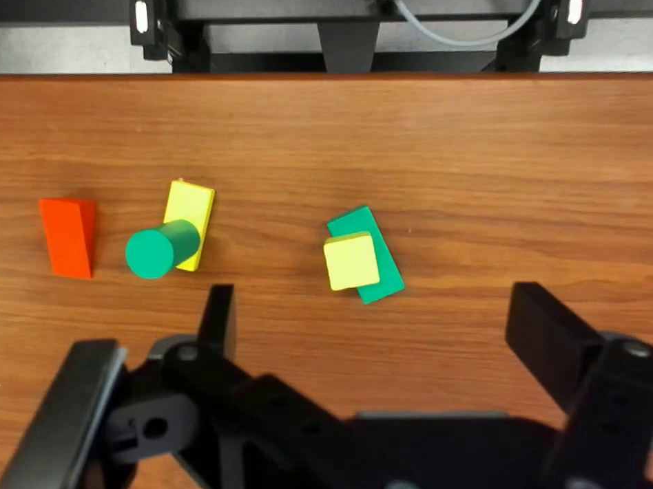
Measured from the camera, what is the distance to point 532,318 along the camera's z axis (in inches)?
5.76

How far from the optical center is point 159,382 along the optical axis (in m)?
0.107

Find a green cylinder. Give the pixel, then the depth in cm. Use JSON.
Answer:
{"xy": [160, 250], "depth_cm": 30.1}

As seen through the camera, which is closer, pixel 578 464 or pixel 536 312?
pixel 578 464

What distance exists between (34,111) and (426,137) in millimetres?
289

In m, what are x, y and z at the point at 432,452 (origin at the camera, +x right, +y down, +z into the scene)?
(0.017, 0.034, 0.084)

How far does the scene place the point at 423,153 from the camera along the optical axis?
0.354 meters

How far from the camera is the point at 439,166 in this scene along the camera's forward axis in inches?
13.96

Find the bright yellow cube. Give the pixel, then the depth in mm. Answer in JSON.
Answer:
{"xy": [351, 263], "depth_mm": 309}

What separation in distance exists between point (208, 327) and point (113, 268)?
287 mm

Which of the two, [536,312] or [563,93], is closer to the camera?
[536,312]

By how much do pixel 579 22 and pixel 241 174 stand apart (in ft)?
0.754

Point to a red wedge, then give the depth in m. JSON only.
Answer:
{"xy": [67, 239], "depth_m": 0.358}

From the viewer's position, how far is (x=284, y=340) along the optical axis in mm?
377

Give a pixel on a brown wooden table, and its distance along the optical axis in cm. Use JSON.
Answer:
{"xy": [503, 148], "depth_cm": 35.1}

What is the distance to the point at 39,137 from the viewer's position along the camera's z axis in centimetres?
36.9

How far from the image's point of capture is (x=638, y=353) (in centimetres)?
11.2

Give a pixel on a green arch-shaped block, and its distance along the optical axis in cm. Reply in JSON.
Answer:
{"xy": [388, 277], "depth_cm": 33.5}

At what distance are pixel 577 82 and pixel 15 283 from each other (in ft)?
1.423

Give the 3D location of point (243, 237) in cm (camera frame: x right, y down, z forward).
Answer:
(-6.1, -0.5, 36.9)

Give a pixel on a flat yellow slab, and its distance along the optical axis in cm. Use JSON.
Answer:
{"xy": [193, 202], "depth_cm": 35.5}

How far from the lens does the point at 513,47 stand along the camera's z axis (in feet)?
1.169
